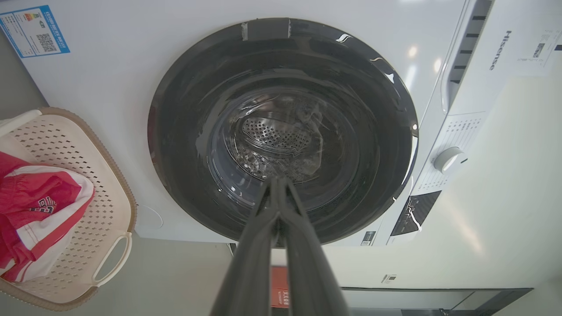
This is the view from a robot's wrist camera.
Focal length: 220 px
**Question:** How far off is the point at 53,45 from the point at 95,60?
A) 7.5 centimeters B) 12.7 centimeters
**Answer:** A)

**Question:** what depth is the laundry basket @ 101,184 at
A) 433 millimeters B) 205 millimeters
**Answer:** A)

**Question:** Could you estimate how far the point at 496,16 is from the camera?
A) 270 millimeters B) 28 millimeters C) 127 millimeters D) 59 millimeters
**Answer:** A)

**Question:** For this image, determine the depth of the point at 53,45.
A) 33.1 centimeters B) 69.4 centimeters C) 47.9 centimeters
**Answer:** A)

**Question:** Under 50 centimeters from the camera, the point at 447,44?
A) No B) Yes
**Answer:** B)

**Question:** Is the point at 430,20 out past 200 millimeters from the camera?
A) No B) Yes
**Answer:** B)

